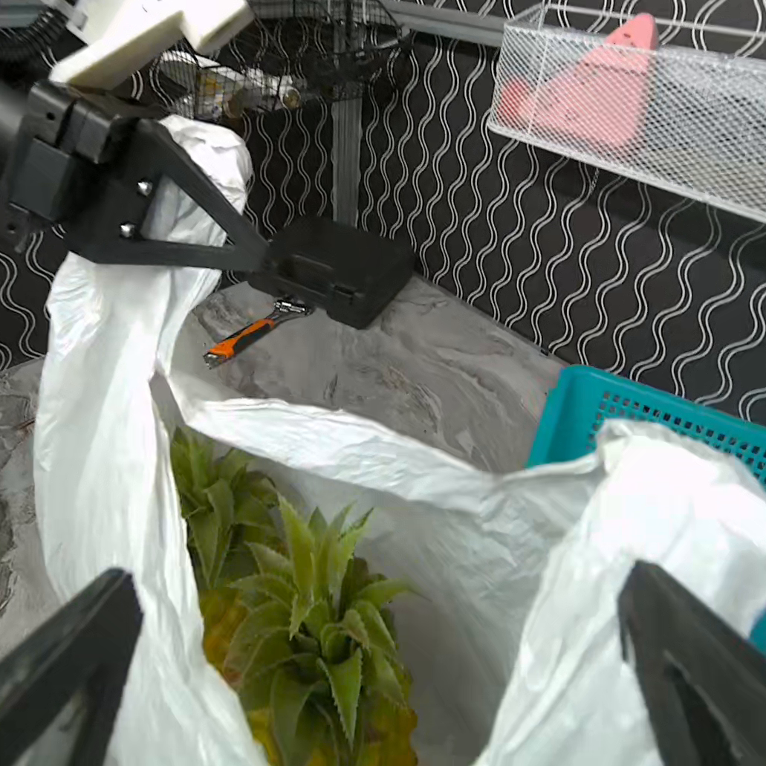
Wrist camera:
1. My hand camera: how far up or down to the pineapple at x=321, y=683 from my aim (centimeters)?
down: 15.8
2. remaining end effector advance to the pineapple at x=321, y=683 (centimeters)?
7.3
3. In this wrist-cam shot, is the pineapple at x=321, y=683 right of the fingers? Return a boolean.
false
